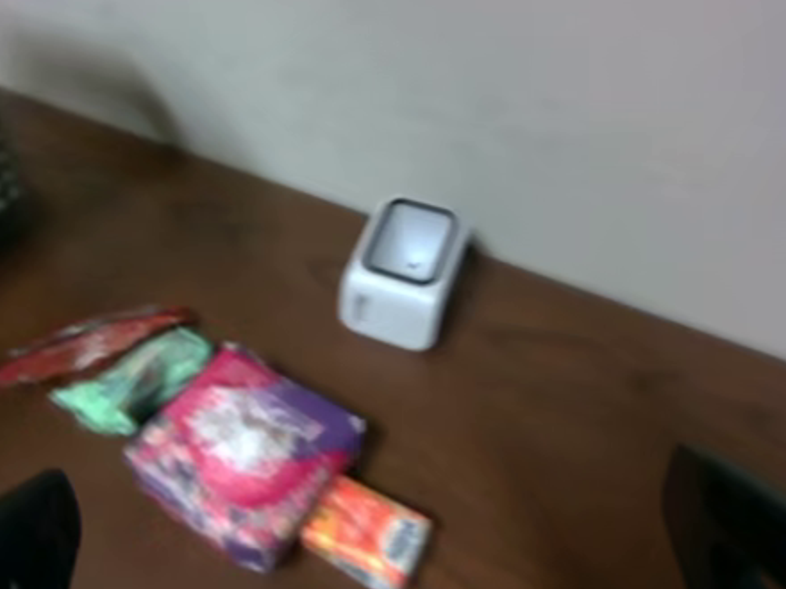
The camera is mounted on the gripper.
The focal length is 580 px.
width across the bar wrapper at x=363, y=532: 7 centimeters
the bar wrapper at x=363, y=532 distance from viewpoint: 38 centimeters
